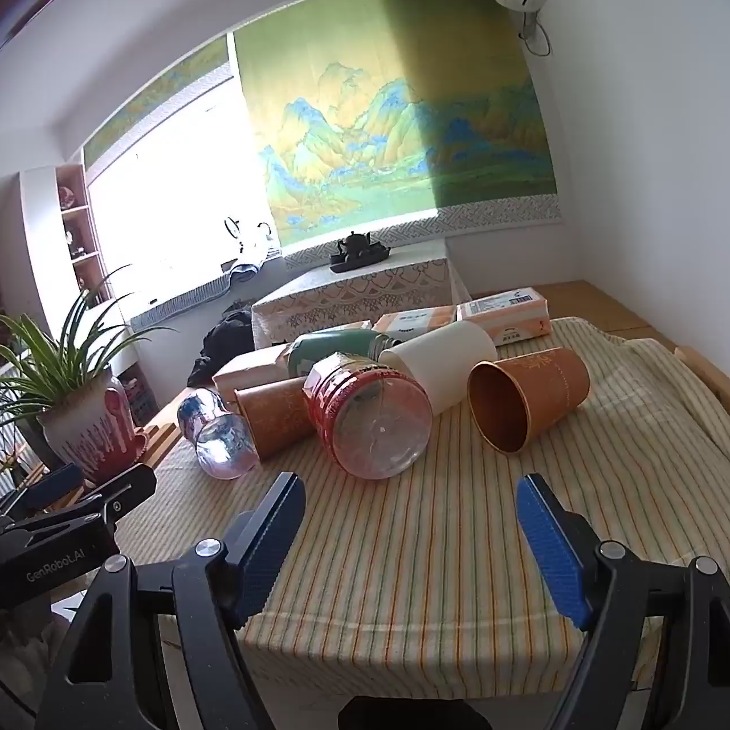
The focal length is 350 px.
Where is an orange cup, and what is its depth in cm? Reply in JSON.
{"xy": [276, 412], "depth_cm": 30.6}
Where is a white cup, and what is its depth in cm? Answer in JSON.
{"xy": [440, 358], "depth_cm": 30.2}
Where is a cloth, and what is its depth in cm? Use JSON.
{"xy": [418, 276], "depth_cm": 105.4}
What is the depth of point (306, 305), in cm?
113.7
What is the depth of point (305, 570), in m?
0.203
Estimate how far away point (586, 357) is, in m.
0.348
